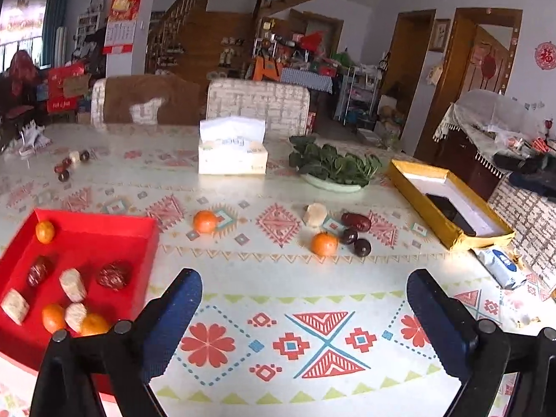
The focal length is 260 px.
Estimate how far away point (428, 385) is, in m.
0.205
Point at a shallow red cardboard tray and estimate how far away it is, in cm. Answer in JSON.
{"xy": [89, 240], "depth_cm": 26.7}
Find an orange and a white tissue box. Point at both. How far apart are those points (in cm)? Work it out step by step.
Orange: at (323, 244), depth ≈ 34.9 cm
White tissue box: at (215, 158), depth ≈ 47.4 cm
Difference in the image plane ≈ 23.9 cm
Depth difference = 47.4 - 34.9 = 12.5 cm
Distance = √(difference in the image plane² + depth difference²) = √(23.9² + 12.5²) = 27.0 cm
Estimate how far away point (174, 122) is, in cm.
87.0
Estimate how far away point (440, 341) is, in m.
0.071
